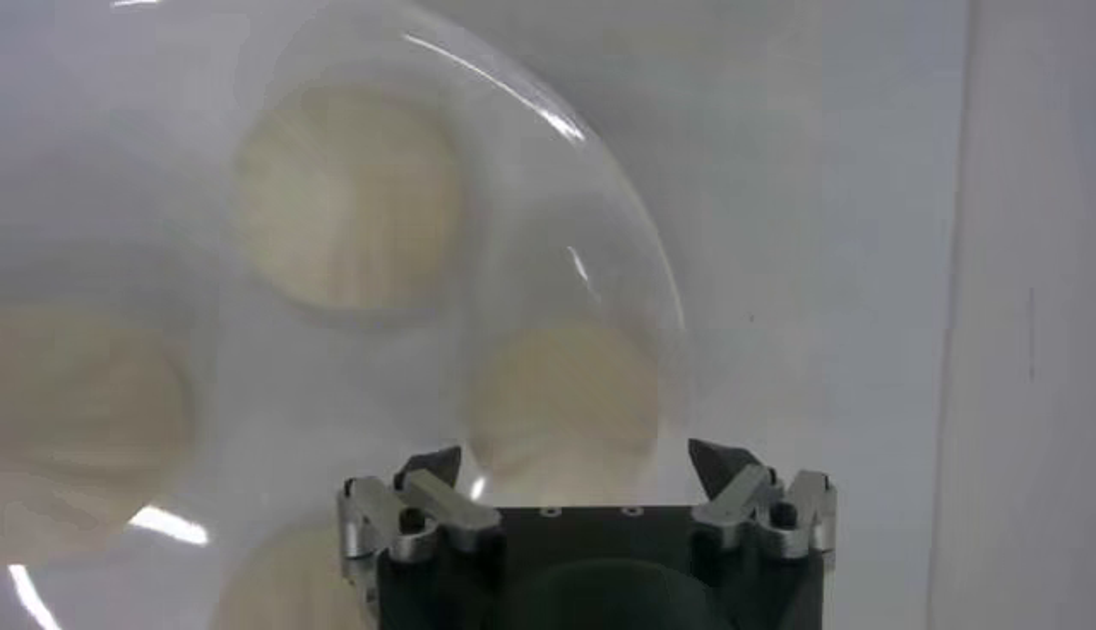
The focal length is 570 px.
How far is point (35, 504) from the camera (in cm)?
18.3
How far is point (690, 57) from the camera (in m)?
0.272
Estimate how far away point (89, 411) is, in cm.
18.8
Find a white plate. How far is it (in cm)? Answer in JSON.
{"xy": [139, 81], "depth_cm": 18.3}
